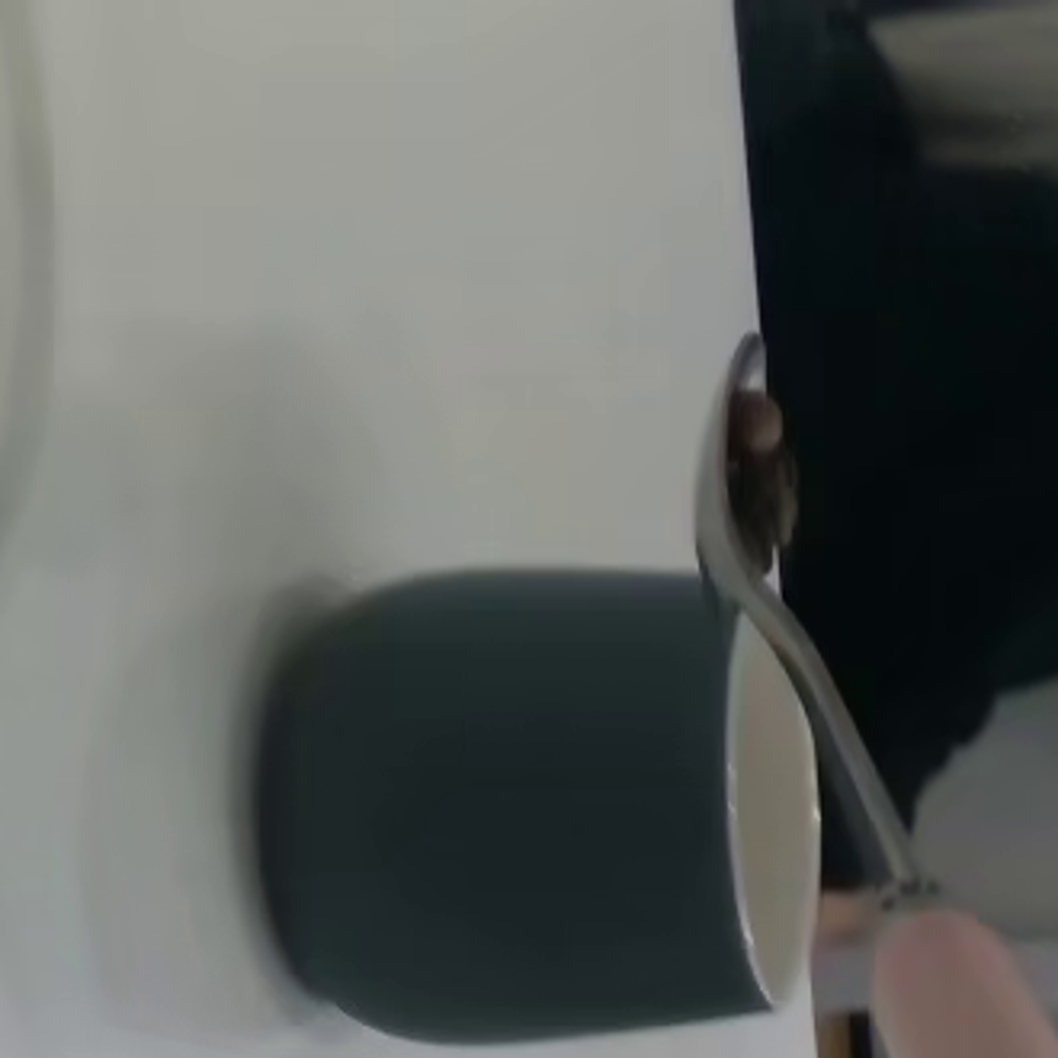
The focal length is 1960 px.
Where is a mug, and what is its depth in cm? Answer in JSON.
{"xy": [533, 783], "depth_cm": 33.0}
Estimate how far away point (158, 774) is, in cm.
33.0
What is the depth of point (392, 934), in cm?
34.4
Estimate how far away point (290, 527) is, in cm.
38.3
